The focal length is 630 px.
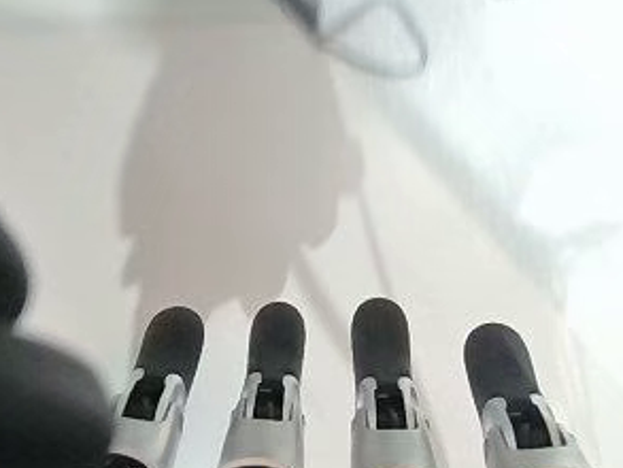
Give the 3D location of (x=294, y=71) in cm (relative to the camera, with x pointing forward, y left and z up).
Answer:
(38.6, 1.0, 9.3)

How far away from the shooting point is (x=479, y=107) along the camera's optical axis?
20.00 inches

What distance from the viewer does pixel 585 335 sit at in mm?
532

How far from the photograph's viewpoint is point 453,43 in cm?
50.2

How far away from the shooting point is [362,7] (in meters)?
0.507

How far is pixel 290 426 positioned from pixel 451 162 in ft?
1.461

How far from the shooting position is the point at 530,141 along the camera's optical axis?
19.95 inches

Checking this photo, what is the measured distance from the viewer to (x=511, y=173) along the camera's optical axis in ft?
1.689

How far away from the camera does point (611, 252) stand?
51.3 centimetres

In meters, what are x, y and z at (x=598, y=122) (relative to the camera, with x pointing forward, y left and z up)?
(0.495, -0.210, 0.079)

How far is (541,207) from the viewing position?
1.696ft

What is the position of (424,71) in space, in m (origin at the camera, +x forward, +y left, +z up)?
(0.510, -0.085, 0.120)

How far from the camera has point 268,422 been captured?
100 mm
